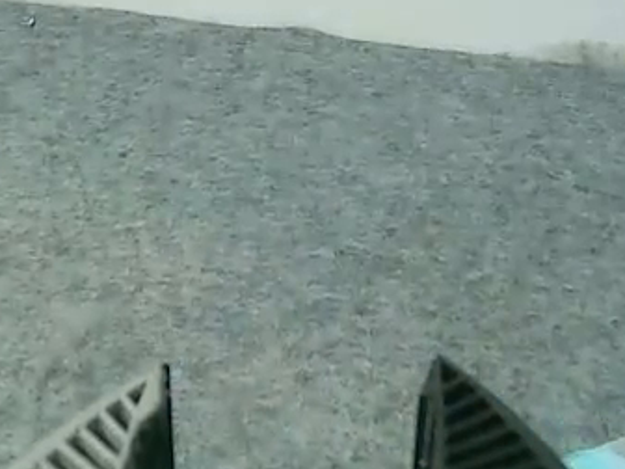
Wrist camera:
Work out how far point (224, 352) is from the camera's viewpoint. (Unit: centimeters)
about 26.6cm

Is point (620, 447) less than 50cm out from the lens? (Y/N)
Y

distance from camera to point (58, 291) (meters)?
about 0.279m

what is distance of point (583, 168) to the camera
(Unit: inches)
about 13.2in

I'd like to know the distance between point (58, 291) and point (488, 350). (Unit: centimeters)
about 14.3cm

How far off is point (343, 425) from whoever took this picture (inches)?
about 9.8in

